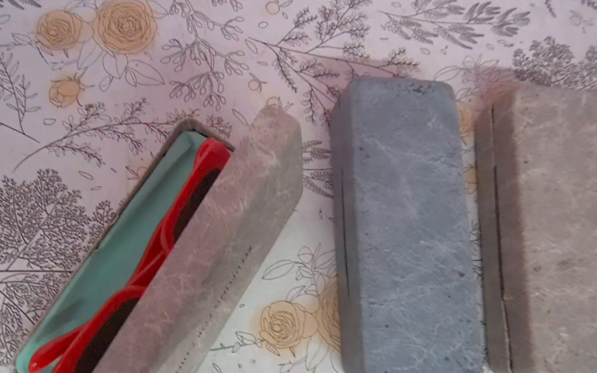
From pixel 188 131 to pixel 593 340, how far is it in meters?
0.249

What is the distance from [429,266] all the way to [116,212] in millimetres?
179

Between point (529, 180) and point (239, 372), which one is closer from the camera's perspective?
point (239, 372)

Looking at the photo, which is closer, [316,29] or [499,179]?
[499,179]

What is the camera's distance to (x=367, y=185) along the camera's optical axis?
8.98 inches

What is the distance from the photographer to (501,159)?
265 millimetres

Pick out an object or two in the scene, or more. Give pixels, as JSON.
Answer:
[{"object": "open glasses case", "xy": [187, 288]}]

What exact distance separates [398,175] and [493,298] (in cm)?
9.3

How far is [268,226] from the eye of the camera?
0.200m

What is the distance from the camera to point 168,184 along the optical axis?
231 mm

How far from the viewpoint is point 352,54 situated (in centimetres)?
29.7

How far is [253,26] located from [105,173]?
0.135 metres

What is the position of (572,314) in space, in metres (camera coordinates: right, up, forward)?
(0.146, -0.067, 0.228)

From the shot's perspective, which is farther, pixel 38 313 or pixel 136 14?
pixel 136 14

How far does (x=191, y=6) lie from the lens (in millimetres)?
286

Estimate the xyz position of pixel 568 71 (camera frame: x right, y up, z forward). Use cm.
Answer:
(18.5, 7.0, 32.4)

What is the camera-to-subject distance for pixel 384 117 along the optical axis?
244 millimetres

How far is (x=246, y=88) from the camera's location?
27.4 centimetres
